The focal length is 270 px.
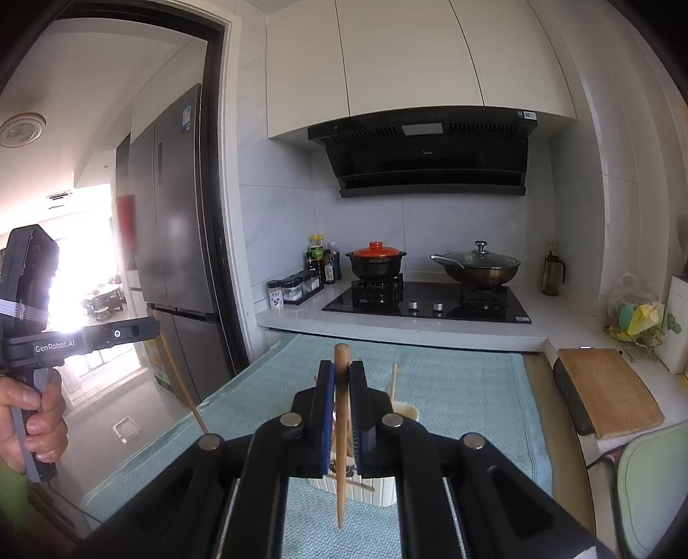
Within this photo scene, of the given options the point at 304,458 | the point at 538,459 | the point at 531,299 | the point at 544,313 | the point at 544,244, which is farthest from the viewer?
the point at 544,244

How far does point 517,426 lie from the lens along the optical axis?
403 millimetres

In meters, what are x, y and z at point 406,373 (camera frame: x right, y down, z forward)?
(0.175, 0.197, 0.656)

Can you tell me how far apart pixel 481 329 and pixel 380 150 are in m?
0.810

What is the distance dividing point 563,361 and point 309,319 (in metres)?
0.799

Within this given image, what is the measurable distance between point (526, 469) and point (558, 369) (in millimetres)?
298

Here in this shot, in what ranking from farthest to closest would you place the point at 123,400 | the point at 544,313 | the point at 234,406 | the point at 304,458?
the point at 123,400 → the point at 544,313 → the point at 234,406 → the point at 304,458

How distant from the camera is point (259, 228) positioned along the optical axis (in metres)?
0.990

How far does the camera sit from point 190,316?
44.81 inches

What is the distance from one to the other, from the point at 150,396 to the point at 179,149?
6.662 ft

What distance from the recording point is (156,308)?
1.303 m

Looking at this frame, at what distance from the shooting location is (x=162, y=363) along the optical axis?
62.29 inches

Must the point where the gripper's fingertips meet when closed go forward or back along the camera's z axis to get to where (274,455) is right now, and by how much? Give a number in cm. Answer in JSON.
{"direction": "back", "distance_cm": 6.7}

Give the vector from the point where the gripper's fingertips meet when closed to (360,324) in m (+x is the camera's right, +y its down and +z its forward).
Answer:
(0.064, 0.049, 0.707)

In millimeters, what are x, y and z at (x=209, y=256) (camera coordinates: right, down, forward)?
(-503, -156, 926)

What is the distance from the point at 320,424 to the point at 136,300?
9.390ft

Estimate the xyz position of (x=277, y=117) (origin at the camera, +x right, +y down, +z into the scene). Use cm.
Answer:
(-26.8, -77.3, 92.0)

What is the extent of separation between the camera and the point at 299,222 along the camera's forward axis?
1.258 meters

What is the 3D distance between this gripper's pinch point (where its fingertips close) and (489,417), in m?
0.495

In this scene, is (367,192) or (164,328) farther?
(164,328)

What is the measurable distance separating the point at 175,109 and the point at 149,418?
2.073m

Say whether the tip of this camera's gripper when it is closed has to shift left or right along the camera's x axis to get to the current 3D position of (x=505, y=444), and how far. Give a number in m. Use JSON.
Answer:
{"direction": "right", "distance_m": 0.313}

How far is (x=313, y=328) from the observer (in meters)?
0.904

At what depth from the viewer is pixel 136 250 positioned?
1269mm

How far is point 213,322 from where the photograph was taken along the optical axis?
1.047 m

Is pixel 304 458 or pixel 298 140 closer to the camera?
pixel 304 458
